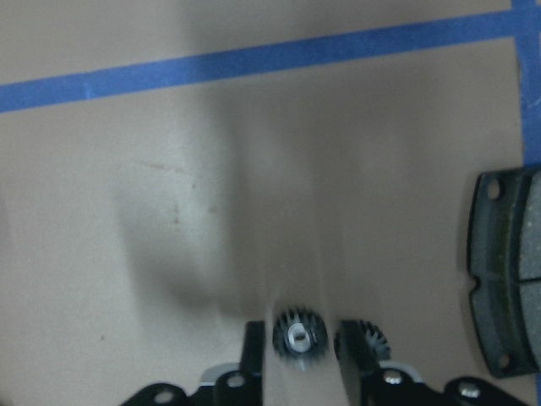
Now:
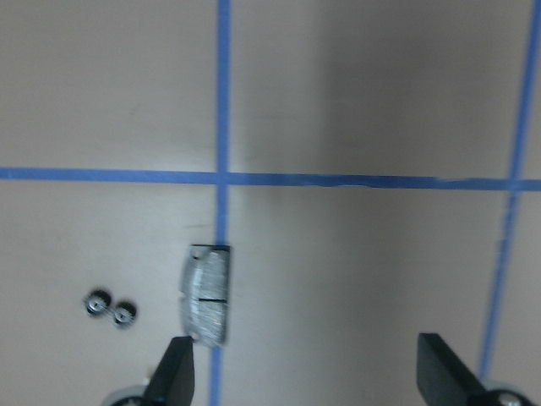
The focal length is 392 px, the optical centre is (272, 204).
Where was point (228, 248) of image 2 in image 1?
out of view
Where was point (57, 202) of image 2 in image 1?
[193, 133]
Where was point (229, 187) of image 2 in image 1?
out of view
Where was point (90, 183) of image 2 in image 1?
[258, 81]
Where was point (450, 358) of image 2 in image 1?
on the gripper
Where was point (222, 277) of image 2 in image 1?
out of view
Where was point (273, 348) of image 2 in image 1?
out of view
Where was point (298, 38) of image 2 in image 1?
out of view
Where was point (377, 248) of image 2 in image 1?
out of view
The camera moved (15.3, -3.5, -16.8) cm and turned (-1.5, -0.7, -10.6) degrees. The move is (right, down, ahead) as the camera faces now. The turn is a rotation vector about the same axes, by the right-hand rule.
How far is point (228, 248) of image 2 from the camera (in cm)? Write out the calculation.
Same point in image 1: out of view, so can't triangulate
Depth ≈ 32.7 cm
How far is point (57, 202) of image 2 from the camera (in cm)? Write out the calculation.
Same point in image 1: (193, 133)
Lens distortion: small
With the camera's turn undone = (193, 133) rotated by (1.5, 0.7, 10.6) degrees = (213, 110)
Disparity in x = 213 - 57 = 156 px
Pixels from centre = 213 - 272 = -59 px
Depth = (focal length · move right - pixels from centre · move ahead) / disparity = (392 · 15.3 - (-59) · (-16.8)) / 156 = (5997.6 - 991.2) / 156 = 5006.4 / 156 = 32.1 cm
